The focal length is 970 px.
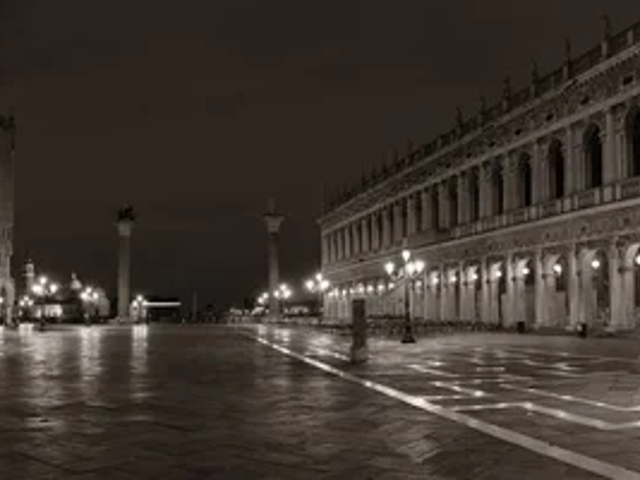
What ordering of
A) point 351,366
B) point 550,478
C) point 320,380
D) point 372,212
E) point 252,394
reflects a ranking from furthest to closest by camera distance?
1. point 372,212
2. point 351,366
3. point 320,380
4. point 252,394
5. point 550,478

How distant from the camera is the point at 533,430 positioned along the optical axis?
11368 millimetres

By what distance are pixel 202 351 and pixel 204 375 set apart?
10.9 metres

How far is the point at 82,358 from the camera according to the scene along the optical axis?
2512 cm

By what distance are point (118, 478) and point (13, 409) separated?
17.8 ft

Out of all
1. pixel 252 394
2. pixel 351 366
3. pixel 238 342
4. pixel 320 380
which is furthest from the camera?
pixel 238 342

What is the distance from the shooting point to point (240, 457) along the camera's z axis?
9.12 m

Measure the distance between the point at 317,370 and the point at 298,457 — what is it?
39.0ft

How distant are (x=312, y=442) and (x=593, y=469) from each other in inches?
107

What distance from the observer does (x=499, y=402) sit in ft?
47.7

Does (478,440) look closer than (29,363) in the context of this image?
Yes

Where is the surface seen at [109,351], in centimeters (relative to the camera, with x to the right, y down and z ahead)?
(-649, 345, 2936)

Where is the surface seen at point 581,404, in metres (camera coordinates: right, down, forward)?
(3.60, 2.30, 14.24)

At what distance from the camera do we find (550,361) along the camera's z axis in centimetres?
2449

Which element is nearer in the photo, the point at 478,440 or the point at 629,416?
the point at 478,440

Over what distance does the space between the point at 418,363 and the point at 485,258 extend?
104ft

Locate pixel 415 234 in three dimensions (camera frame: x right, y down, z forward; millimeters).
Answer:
(6129, -390, 65009)

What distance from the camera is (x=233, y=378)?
1875cm

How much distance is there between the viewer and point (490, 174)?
55130 millimetres

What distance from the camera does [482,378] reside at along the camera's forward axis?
1912 centimetres

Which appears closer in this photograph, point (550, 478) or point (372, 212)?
point (550, 478)

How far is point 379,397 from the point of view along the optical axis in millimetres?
15003

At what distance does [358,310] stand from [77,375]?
26.8 feet
